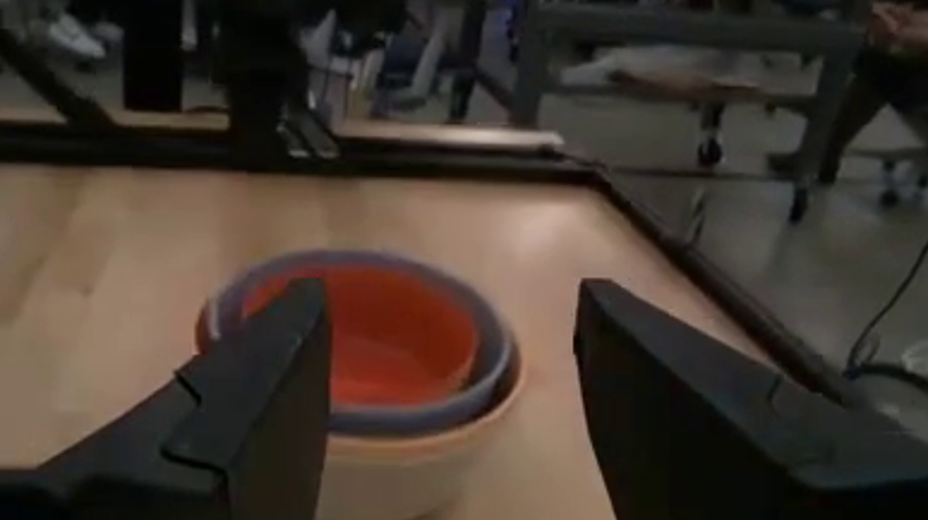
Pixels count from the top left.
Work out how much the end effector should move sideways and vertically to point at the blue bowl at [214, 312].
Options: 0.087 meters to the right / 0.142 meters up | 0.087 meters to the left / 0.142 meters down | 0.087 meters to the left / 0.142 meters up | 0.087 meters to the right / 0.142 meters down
0.087 meters to the left / 0.142 meters down

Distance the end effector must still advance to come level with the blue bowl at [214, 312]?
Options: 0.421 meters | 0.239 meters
0.239 meters

